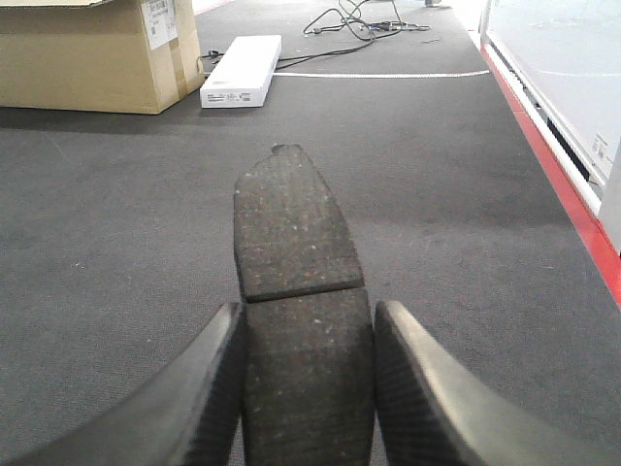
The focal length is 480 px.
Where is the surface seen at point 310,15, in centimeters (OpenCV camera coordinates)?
(0.3, -91.6, 218.8)

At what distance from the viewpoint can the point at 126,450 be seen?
0.200 feet

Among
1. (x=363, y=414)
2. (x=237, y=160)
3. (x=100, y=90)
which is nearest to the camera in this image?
(x=363, y=414)

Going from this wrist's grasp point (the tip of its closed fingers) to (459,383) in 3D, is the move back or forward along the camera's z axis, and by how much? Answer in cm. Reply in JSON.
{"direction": "back", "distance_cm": 4.0}

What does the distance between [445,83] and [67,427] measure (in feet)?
3.54

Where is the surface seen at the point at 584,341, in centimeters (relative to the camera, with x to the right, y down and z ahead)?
(25.6, 11.6, 45.1)

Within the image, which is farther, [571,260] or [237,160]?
[237,160]

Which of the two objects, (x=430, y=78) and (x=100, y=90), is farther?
(x=430, y=78)

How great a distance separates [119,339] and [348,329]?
42.3cm

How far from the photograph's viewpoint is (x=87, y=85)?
3.478 ft

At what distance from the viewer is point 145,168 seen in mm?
826

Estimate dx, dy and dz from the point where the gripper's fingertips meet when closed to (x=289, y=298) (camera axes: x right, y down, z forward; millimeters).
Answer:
(-5, -9, 3)

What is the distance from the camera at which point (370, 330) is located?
0.396 ft

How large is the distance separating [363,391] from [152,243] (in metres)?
0.55

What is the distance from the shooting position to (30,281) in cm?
56.8

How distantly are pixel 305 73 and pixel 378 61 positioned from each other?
23.5 centimetres

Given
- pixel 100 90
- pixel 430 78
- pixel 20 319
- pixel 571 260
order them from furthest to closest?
pixel 430 78
pixel 100 90
pixel 571 260
pixel 20 319

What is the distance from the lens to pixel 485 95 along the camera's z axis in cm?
108.3

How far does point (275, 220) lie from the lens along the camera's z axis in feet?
0.45

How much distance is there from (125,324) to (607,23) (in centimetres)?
74.5

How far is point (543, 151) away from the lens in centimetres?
81.7

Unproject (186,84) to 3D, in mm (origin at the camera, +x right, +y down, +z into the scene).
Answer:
(-299, -322, 1177)

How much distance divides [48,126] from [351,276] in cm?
108.9

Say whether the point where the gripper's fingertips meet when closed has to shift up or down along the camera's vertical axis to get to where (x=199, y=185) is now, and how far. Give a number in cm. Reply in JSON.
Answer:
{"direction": "up", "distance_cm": 7.9}

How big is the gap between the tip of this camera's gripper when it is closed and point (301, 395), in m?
0.01

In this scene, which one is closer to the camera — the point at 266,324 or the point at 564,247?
the point at 266,324

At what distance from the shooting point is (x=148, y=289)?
0.54 metres
